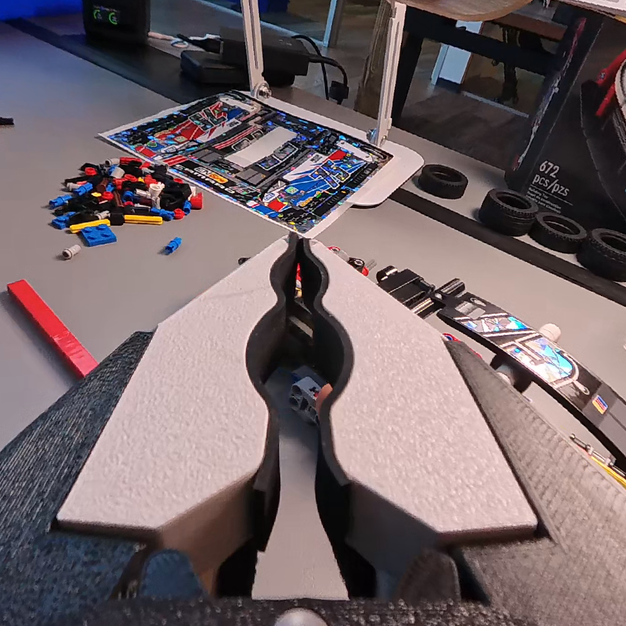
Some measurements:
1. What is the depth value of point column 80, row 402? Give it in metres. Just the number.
0.081
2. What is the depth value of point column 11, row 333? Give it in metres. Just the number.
0.231
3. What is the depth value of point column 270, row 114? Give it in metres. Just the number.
0.474
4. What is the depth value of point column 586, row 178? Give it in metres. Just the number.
0.418
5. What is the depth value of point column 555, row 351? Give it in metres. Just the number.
0.186
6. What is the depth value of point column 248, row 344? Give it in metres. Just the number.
0.094
